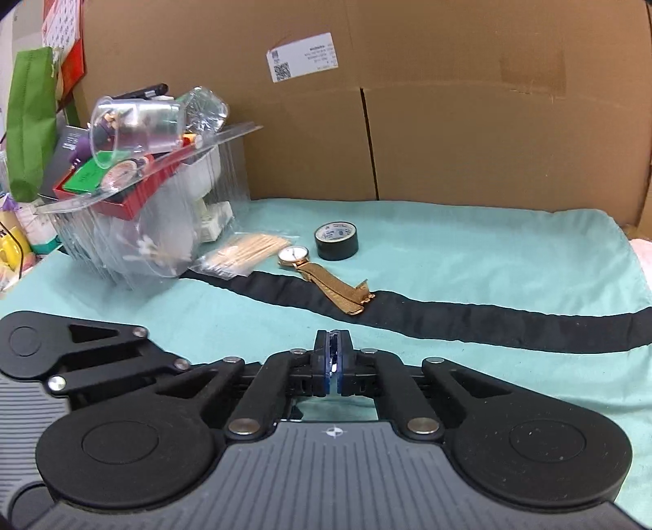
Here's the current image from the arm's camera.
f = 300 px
* **deeper object, the toothpick bag vs pixel x=178, y=329:** The toothpick bag.
* **depth reading for pixel x=447, y=36:** 21.0 centimeters.
* **tape roll (x, y):** x=336, y=240
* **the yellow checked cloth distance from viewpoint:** Not found.
* **nearest pick (pixel x=254, y=483, the gold watch):** Pixel x=254, y=483.
* **pixel of the teal cloth:** x=469, y=261
